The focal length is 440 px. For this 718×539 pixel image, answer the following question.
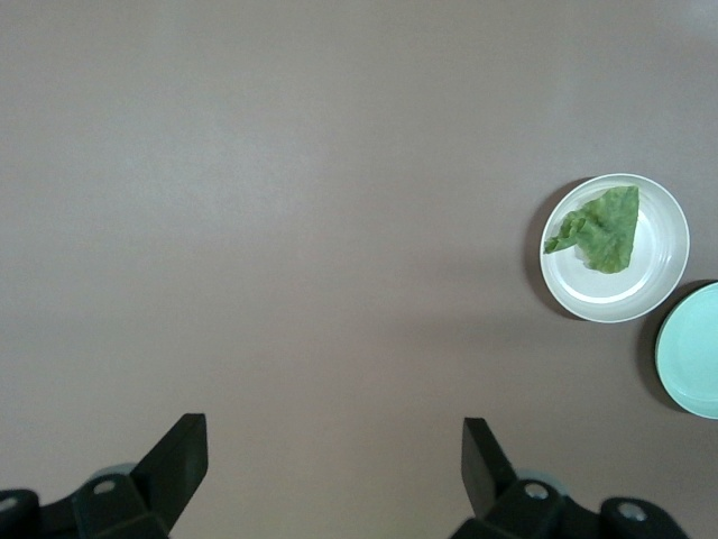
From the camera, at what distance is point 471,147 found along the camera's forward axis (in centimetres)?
57.6

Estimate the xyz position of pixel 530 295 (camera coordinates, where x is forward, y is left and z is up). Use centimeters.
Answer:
(60.4, -23.3, -3.0)

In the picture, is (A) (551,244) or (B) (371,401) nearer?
(A) (551,244)

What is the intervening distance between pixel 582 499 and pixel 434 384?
0.289 m

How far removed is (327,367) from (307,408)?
67 millimetres

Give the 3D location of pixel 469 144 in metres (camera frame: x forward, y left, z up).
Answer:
(0.575, -0.142, 0.172)

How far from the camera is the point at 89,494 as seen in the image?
0.336 feet

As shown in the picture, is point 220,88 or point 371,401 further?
point 371,401

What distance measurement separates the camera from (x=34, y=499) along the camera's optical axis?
4.05 inches

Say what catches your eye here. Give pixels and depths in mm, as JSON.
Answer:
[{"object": "beige plate", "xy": [611, 293], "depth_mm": 596}, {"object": "lettuce", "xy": [604, 227], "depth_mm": 575}]

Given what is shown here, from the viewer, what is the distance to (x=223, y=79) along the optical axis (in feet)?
1.845

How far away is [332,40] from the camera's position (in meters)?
0.557

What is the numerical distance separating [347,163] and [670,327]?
0.500 m

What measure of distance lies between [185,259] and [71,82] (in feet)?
0.887

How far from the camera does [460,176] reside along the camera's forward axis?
0.581 meters

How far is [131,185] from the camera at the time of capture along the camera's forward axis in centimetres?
58.1

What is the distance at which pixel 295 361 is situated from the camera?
24.21 inches
